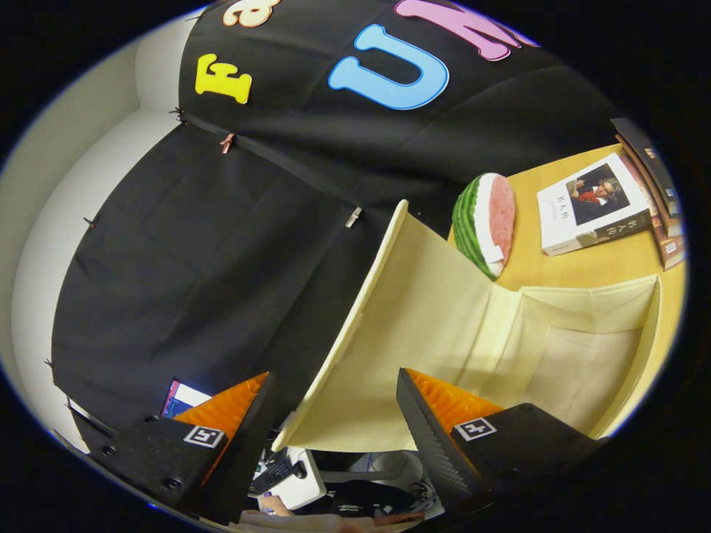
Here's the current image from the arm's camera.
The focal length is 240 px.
1. Roughly how far is the point at column 174, row 193 from the point at column 200, row 163 in the actual scene, in centimeters? Answer in JSON.
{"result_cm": 21.7}
2. Tell me the distance between the point at column 259, row 292 and the point at column 315, row 185. Measure in centimeters. Answer in JSON.
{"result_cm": 59.8}
3. Is it the point at column 138, row 222 or the point at column 200, row 163 that's closer to the camera? Answer in JSON.
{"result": "point at column 138, row 222"}
